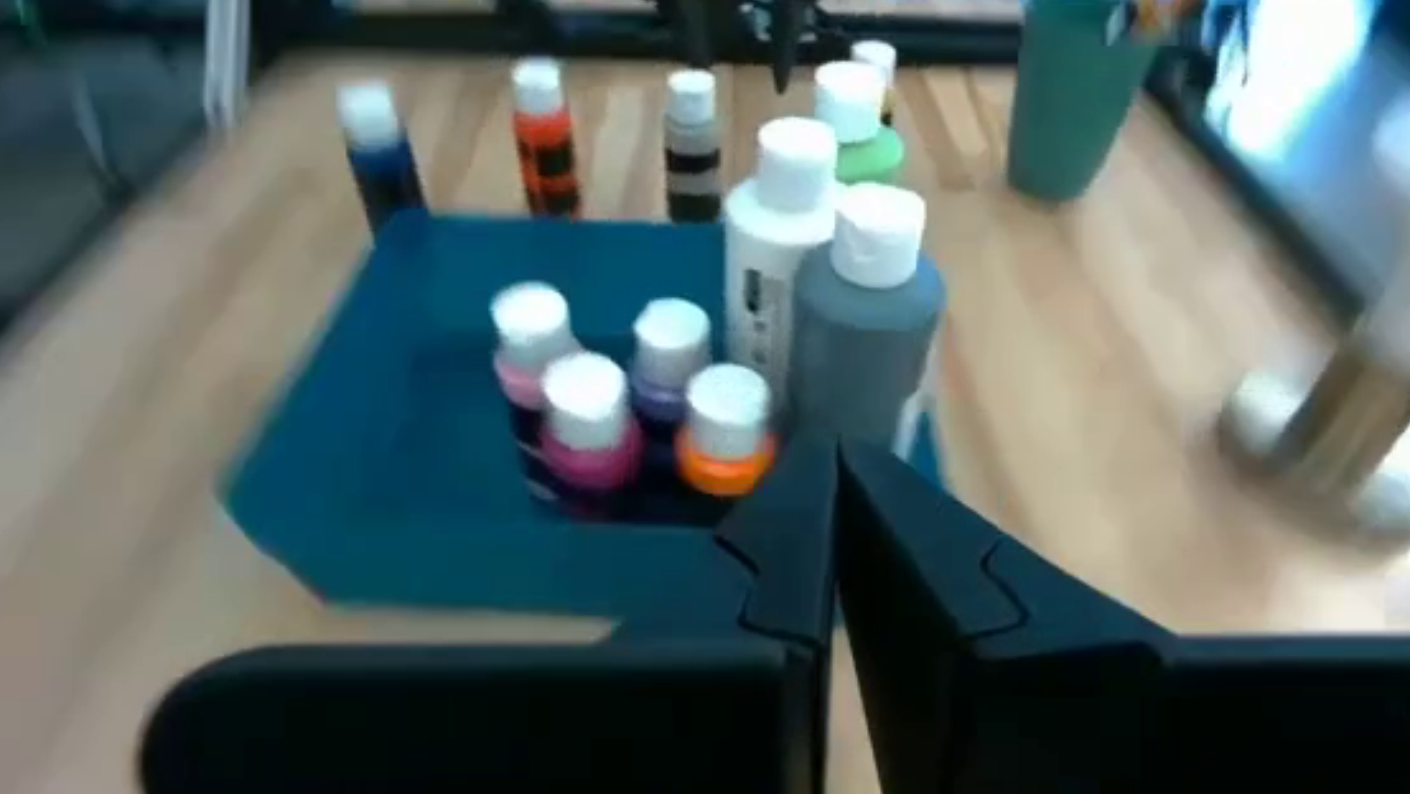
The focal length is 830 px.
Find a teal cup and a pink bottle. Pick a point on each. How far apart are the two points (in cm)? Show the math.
Teal cup: at (1082, 75), depth ~ 50.2 cm
Pink bottle: at (589, 428), depth ~ 27.9 cm
Gap in the image plane ~ 31.6 cm
Depth gap = 50.2 - 27.9 = 22.3 cm
Total distance = sqrt(gap in the image plane**2 + depth gap**2) = sqrt(31.6**2 + 22.3**2) = 38.7 cm
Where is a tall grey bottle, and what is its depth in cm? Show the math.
Pixel: (871, 299)
Edges: (794, 295), (935, 330)
Size in pixels = sqrt((935 - 794)**2 + (330 - 295)**2) = 145 px
True size ~ 4.6 cm
Distance from the camera = focal length * true size / size in pixels = 830 * 4.6 / 145 = 26.3 cm
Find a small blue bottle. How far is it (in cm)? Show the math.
Pixel: (375, 136)
Edges: (349, 163), (407, 144)
Size in pixels = sqrt((407 - 349)**2 + (163 - 144)**2) = 61 px
True size ~ 3.2 cm
Distance from the camera = focal length * true size / size in pixels = 830 * 3.2 / 61 = 43.5 cm
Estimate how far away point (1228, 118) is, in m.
0.667
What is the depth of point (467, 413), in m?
0.403
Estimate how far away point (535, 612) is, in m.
0.322
